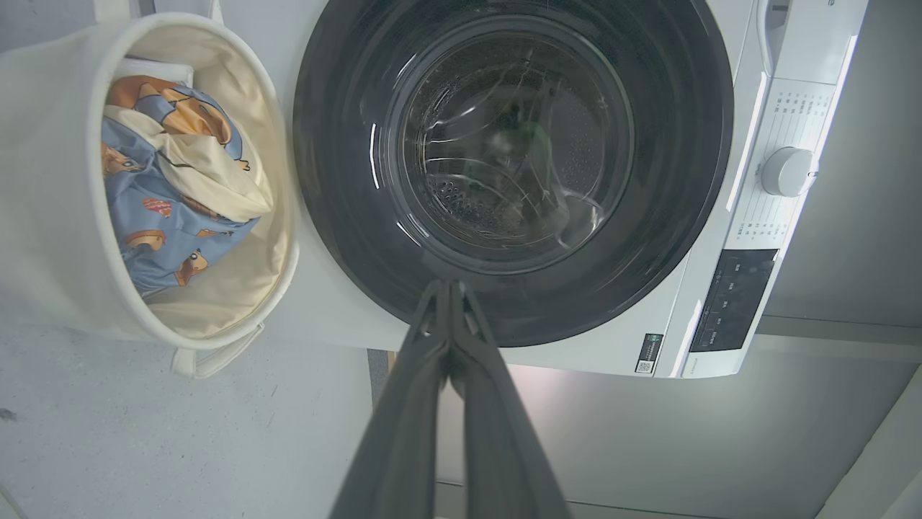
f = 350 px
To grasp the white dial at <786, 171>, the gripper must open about 5.6 centimeters.
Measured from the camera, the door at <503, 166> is 45.9 centimeters away.
